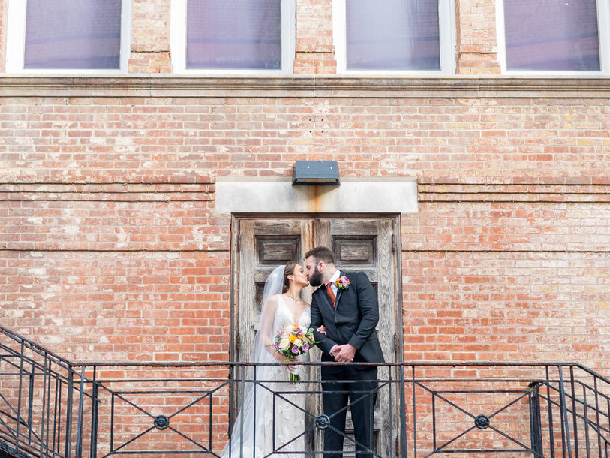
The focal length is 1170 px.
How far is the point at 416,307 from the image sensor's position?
9870mm

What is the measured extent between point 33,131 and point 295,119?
2286 mm

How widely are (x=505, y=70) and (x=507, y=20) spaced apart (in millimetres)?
520

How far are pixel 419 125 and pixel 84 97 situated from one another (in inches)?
116

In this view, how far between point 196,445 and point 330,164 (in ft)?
8.80

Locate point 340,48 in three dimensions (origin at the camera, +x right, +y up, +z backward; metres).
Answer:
(0.32, 1.66, -10.75)

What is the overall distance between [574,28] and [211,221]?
3868mm

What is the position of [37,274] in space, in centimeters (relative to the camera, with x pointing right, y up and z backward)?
(-226, -38, -989)

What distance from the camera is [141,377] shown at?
9631 mm

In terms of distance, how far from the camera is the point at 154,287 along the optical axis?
985 centimetres

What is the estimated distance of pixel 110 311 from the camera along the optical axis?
9.79 meters

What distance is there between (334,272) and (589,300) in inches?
94.5

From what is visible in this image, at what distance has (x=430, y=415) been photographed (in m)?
9.61

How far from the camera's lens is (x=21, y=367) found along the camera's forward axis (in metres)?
8.55

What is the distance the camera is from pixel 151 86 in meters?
10.3

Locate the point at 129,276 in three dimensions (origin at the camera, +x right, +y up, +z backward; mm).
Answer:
(-1482, -402, -9872)

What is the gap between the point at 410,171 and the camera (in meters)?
10.2

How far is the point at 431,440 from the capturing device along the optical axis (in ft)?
31.3
